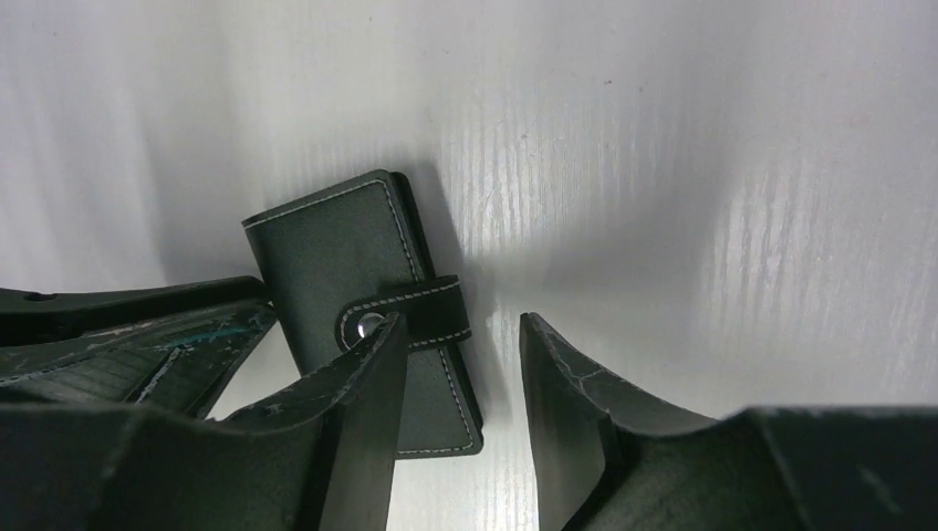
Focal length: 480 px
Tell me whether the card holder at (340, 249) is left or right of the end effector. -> left
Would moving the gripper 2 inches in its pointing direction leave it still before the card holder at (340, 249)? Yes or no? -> no
